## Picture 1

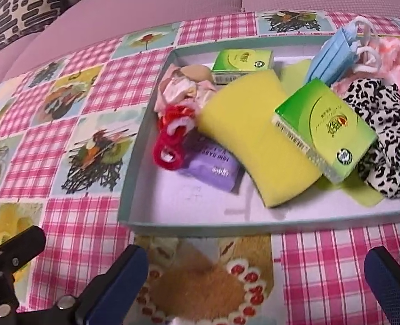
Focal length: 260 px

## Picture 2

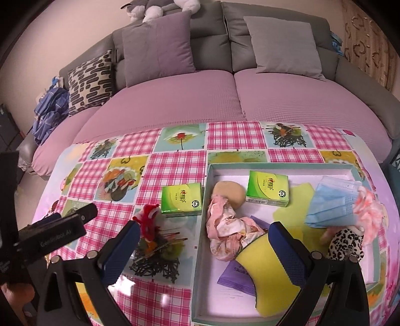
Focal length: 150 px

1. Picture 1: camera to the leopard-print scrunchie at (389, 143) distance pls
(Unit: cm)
14.5 centimeters
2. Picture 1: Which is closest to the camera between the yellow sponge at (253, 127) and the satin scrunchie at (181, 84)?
the yellow sponge
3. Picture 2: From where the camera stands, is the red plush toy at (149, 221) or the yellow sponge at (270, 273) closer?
the yellow sponge
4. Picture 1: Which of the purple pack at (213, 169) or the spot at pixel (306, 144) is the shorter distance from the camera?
the spot at pixel (306, 144)
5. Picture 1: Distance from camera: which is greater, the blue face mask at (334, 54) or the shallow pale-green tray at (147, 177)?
the shallow pale-green tray
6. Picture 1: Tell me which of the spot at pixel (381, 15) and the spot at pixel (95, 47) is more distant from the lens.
the spot at pixel (95, 47)
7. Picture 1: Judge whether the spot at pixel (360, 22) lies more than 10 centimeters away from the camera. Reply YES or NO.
YES
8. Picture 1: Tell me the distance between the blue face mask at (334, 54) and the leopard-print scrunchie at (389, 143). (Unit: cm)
8.7 centimeters
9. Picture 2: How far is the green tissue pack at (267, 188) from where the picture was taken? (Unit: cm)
21.0 centimeters
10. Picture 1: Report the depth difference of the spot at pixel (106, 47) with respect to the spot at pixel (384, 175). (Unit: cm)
28.5 centimeters
